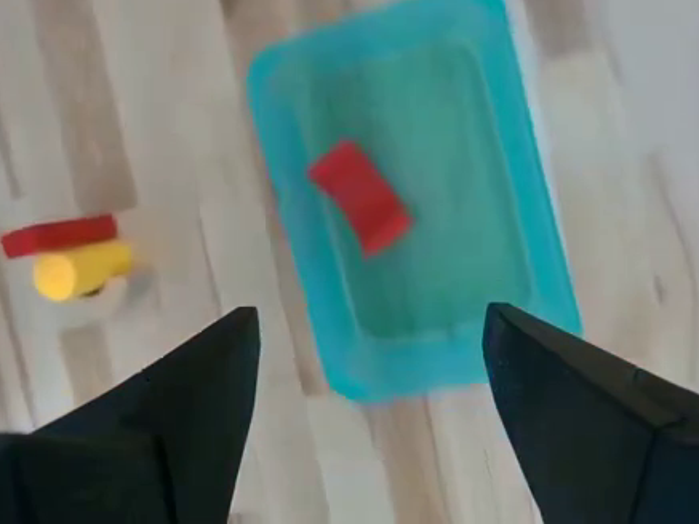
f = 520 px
Tell me how long the yellow cylinder is, end to end. Answer in centimetres.
6.1 cm
Estimate how far from the lens the yellow cylinder is. Answer in centimetres.
29.5 cm
width check, the yellow cylinder vs 4 cm: is it wider
no
